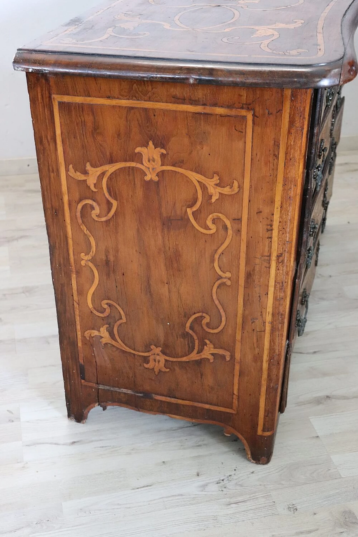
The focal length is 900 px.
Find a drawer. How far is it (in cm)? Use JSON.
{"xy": [306, 294], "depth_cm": 206.5}
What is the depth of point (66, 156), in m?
1.654
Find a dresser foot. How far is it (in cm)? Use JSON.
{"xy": [82, 404], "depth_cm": 194.8}
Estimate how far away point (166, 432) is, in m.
1.962
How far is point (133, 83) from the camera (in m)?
1.558
